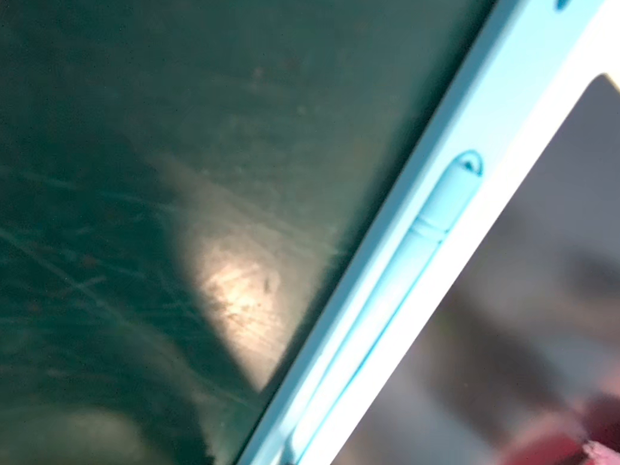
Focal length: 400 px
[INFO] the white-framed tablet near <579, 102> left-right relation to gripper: right
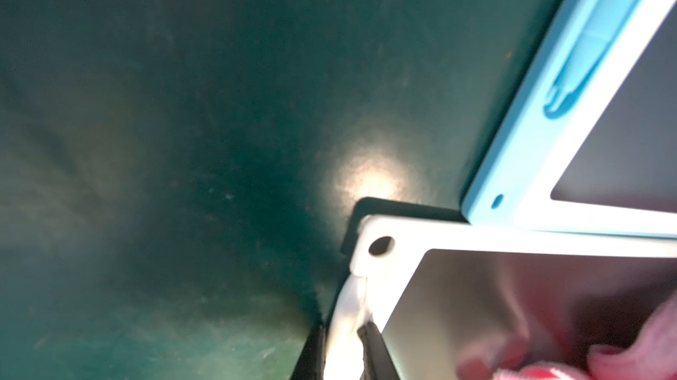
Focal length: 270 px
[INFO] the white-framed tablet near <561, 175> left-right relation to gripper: right
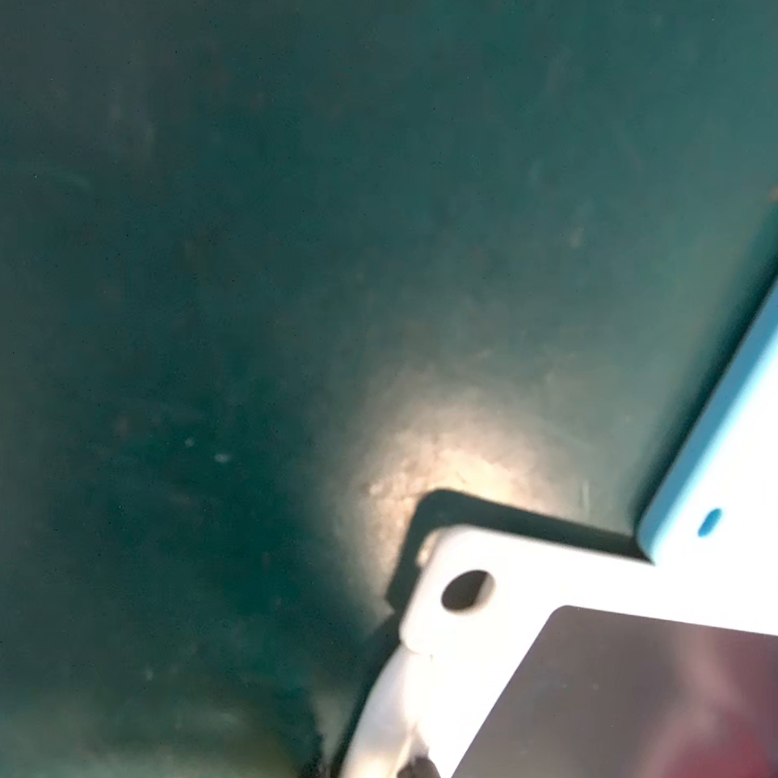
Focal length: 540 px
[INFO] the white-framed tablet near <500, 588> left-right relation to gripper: right
